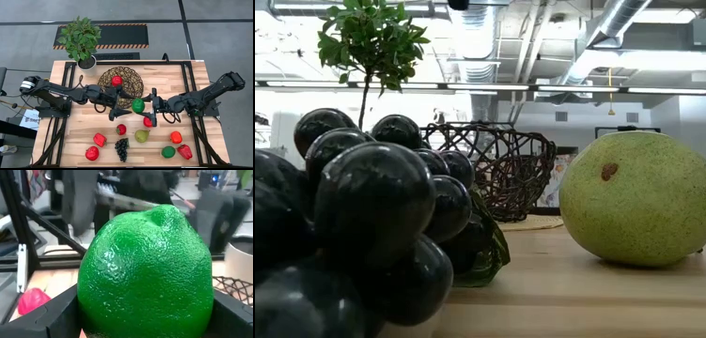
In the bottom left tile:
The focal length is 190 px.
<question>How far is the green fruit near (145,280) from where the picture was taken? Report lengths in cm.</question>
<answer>7.2</answer>
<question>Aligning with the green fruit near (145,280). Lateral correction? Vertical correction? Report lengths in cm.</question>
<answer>right 0.0 / up 2.3</answer>
